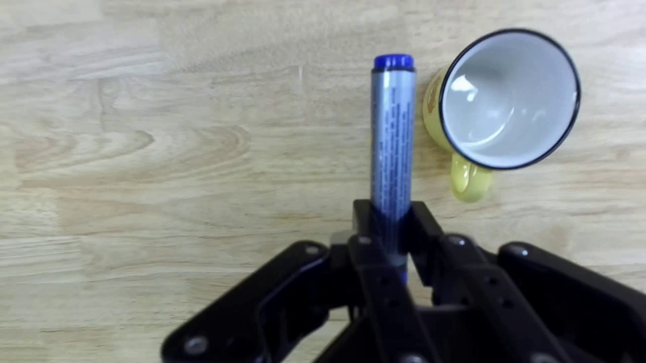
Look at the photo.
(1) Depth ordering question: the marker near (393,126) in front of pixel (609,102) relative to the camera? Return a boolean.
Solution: True
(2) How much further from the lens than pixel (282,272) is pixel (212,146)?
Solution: 25.1cm
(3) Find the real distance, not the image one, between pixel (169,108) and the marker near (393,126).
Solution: 27.6cm
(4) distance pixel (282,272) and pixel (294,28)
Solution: 28.5cm
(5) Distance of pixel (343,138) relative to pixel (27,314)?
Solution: 38.8cm
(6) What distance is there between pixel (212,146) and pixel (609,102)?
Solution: 36.9cm
